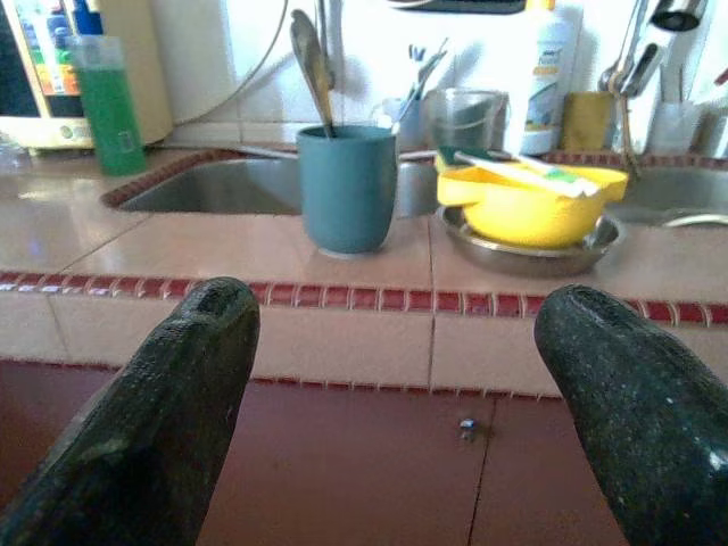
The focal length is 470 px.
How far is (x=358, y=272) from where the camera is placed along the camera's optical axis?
0.35 meters

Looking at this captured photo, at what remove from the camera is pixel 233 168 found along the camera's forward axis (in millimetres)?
751

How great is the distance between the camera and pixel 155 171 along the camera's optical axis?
2.106 ft

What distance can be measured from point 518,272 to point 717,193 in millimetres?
577

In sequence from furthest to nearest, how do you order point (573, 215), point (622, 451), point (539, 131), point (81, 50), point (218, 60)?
point (218, 60), point (539, 131), point (81, 50), point (573, 215), point (622, 451)

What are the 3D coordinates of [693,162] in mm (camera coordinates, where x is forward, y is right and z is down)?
(713, 520, -171)

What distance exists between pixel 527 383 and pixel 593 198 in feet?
0.45

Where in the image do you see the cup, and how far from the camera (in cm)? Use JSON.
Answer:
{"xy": [347, 185], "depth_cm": 33.3}

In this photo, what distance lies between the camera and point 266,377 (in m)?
0.35

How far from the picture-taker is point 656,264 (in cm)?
35.3

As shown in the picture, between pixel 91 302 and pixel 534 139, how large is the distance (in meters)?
0.63

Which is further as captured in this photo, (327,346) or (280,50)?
(280,50)

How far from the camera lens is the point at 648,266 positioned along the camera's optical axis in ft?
1.15

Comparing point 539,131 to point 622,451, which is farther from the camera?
point 539,131

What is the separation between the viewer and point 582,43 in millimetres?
724

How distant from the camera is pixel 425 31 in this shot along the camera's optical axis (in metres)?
0.73

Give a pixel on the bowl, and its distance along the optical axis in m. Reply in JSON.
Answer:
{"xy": [523, 201], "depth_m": 0.315}

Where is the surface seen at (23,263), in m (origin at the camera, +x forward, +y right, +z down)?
(0.365, -0.276, -0.005)

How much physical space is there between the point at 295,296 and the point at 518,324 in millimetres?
154

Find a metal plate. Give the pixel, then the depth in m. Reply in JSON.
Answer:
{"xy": [532, 263], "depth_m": 0.323}
